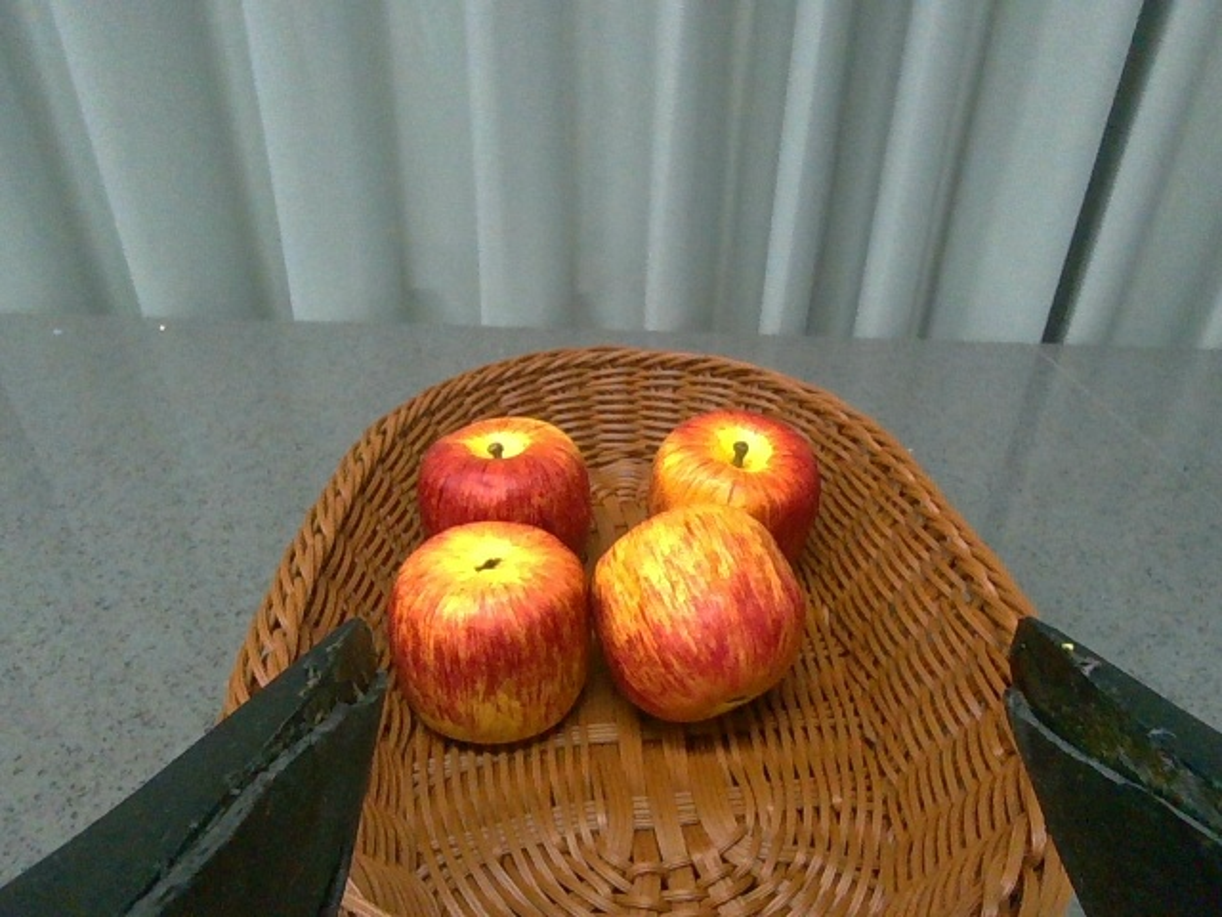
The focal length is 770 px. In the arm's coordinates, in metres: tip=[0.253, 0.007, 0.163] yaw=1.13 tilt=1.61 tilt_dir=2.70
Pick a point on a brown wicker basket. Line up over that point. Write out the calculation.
Brown wicker basket: at (863, 791)
Where the gripper would land: below the picture
Error right in the picture ≈ 0.075 m
Error up in the picture ≈ 0.086 m
Picture right, in the arm's axes = (cos(yaw), sin(yaw)) = (cos(1.13), sin(1.13)) = (0.427, 0.904)
Picture up, in the arm's axes = (-sin(yaw), cos(yaw)) = (-0.904, 0.427)
Move = error right × picture right + error up × picture up = 0.075 × (0.427, 0.904) + 0.086 × (-0.904, 0.427) = (-0.046, 0.105) m
Target = tip + move = (0.253, 0.007) + (-0.046, 0.105) = (0.207, 0.112) m
Distance to move = √((-0.046)² + 0.105²) = 0.115 m
Lined up already (within 0.02 m)? 0.115 ≥ 0.02, so no
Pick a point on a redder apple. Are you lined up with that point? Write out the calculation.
Redder apple: at (489, 612)
Where the gripper would land: below the picture
Error right in the picture ≈ -0.043 m
Error up in the picture ≈ 0.103 m
Picture right, in the arm's axes = (cos(yaw), sin(yaw)) = (cos(1.13), sin(1.13)) = (0.427, 0.904)
Picture up, in the arm's axes = (-sin(yaw), cos(yaw)) = (-0.904, 0.427)
Move = error right × picture right + error up × picture up = -0.043 × (0.427, 0.904) + 0.103 × (-0.904, 0.427) = (-0.111, 0.005) m
Target = tip + move = (0.253, 0.007) + (-0.111, 0.005) = (0.142, 0.012) m
Distance to move = √((-0.111)² + 0.005²) = 0.111 m
Lined up (within 0.02 m)? 0.111 ≥ 0.02, so no
